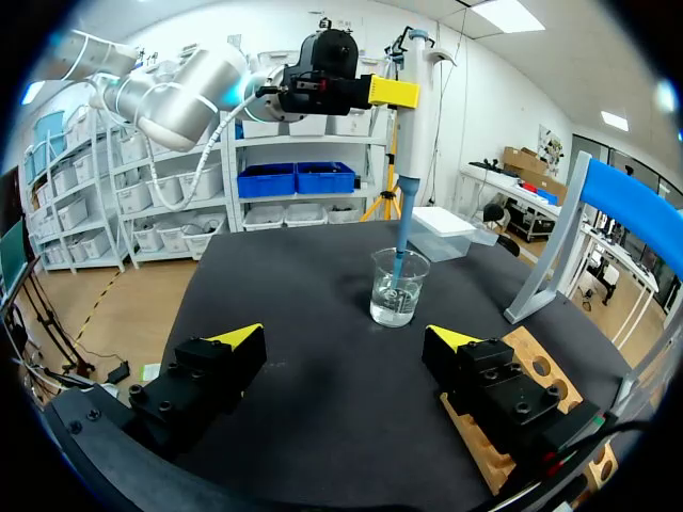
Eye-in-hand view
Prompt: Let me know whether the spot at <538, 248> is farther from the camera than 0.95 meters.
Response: yes

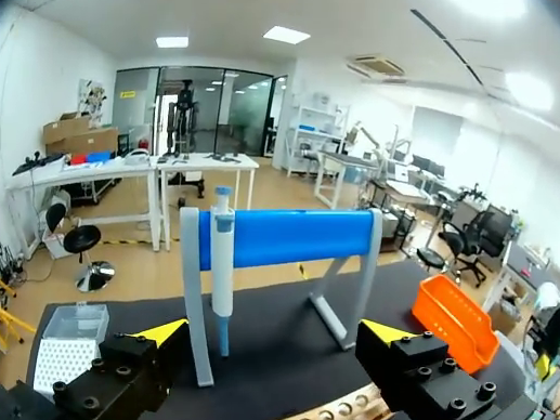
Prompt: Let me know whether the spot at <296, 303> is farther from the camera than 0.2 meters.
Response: yes

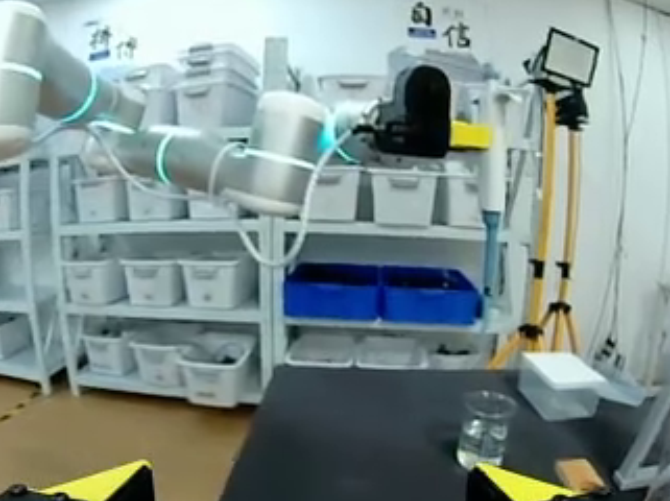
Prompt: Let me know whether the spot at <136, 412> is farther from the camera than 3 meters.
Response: no

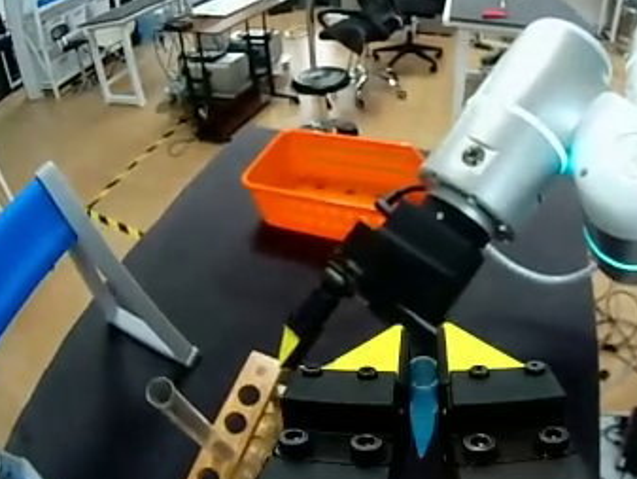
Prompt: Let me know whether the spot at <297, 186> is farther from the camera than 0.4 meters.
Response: yes

